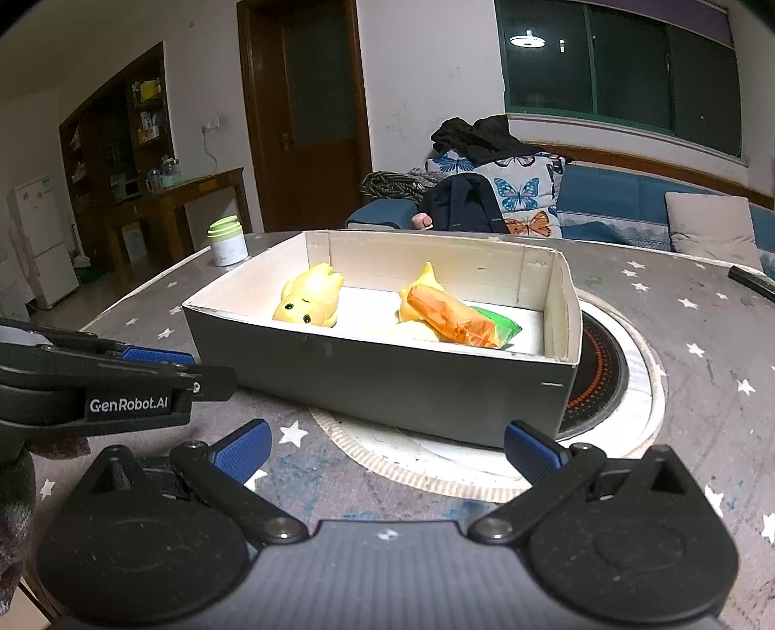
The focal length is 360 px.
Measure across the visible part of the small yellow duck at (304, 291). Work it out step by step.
True size ≈ 5.2 cm
Endpoints: (283, 288), (338, 298)
Size in the image = √((338 − 283)² + (298 − 288)²) = 56 px
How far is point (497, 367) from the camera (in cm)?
18.1
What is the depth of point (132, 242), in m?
3.385
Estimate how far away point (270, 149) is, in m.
2.188
